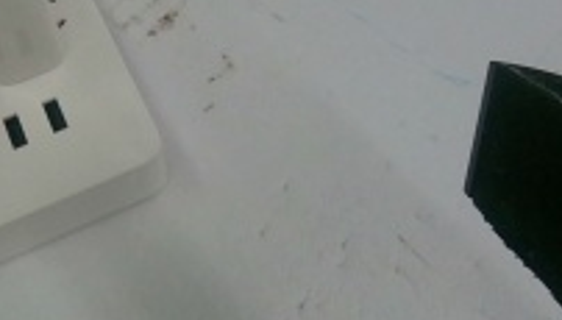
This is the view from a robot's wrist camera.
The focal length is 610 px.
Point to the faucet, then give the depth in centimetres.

I can't see the faucet here.

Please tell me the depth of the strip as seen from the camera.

18.8 cm

